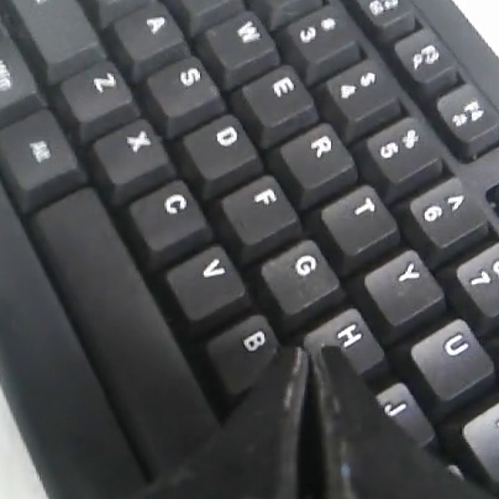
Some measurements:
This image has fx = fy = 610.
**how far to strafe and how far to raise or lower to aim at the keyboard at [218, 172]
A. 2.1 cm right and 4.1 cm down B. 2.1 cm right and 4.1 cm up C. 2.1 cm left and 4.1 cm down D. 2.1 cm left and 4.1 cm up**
D.

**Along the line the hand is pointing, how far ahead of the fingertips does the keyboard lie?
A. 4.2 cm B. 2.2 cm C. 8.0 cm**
A.

